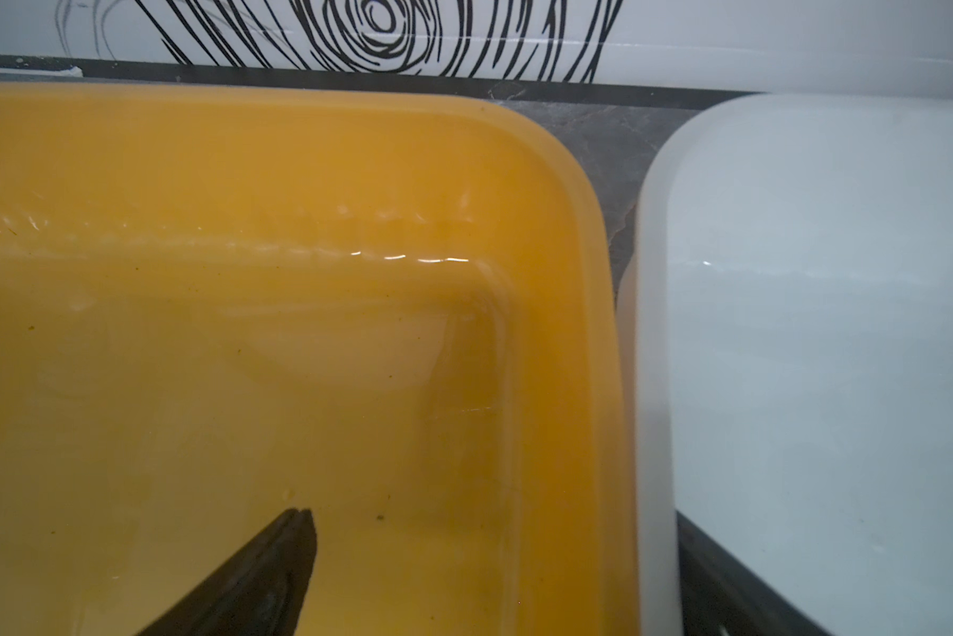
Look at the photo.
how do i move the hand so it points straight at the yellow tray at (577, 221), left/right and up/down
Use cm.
Right: 2.9 cm, then up: 6.6 cm
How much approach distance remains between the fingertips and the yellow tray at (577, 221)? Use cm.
Approx. 4.0 cm
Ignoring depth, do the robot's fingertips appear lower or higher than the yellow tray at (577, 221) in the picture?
Lower
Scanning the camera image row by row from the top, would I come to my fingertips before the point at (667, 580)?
Yes
